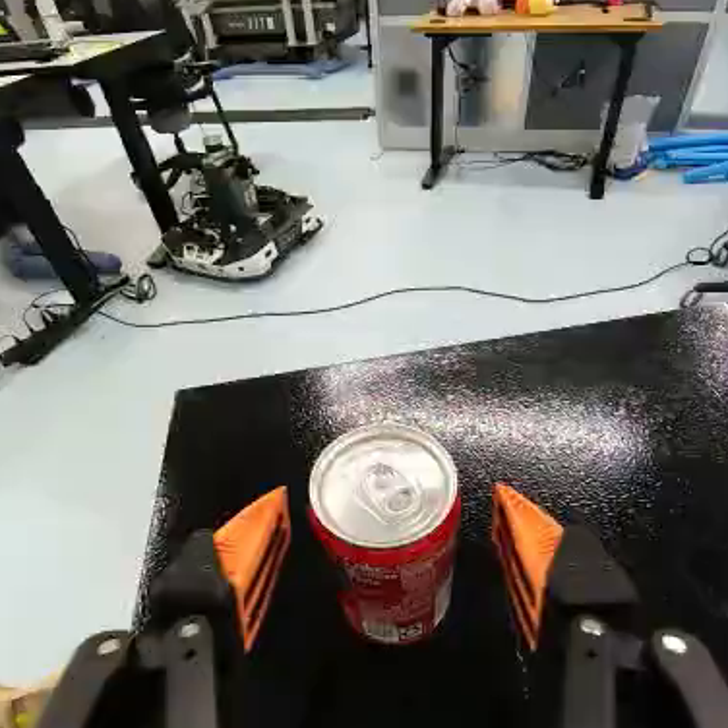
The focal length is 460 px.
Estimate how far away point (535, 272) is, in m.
1.930
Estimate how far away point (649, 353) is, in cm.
36.8
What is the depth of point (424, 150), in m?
2.920
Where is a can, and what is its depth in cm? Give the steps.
Location: (382, 486)
Edges: (316, 534), (455, 534)
Size in the image = 455 − 316 = 139 px
True size ≈ 5.2 cm
Depth = focal length × true size / size in the image = 460 × 5.2 / 139 = 17.2 cm
